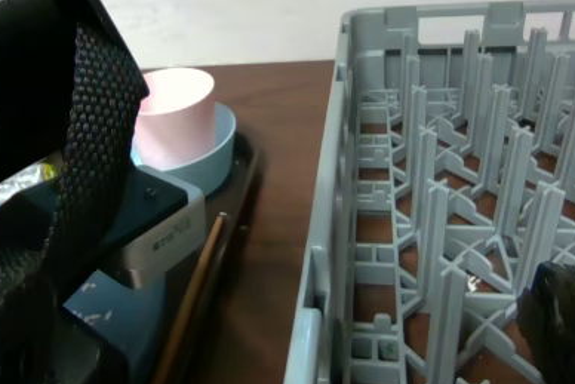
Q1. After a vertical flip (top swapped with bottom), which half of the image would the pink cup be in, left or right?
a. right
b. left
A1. b

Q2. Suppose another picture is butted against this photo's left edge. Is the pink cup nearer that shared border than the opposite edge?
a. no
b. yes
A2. b

